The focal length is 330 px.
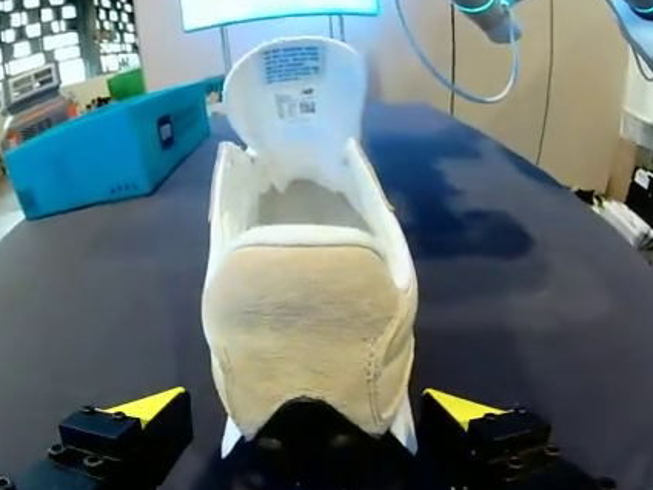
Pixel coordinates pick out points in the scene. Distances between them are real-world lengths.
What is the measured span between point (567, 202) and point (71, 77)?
652.5 cm

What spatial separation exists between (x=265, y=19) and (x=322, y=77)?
1.709 meters

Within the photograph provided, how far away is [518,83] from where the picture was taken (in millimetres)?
1847

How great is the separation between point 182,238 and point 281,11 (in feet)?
5.336

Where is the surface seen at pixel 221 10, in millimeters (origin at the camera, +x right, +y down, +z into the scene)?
(-525, -1258, 1326)

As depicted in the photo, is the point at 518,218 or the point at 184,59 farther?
the point at 184,59

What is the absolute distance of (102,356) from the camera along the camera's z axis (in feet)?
0.594

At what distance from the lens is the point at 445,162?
479 mm

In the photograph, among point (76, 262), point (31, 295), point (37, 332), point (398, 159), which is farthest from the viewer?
point (398, 159)

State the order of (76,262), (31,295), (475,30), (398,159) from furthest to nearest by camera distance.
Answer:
(475,30) → (398,159) → (76,262) → (31,295)

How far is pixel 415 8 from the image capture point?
165.8 cm

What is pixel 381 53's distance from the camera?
1.861 metres

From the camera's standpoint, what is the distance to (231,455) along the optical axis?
132 millimetres

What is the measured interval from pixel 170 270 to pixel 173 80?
8.051ft

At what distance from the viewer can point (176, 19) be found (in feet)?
5.893

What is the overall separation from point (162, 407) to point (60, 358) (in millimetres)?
185

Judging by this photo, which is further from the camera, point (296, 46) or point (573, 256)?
point (573, 256)

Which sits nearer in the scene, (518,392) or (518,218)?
(518,392)

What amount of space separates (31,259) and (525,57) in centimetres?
269.6

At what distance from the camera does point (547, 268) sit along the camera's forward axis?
0.248 meters

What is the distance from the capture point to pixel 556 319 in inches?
7.77

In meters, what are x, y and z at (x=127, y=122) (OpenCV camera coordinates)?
(-0.266, -0.173, 0.361)

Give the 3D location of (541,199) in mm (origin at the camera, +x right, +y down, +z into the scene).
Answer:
(292, -67, 371)
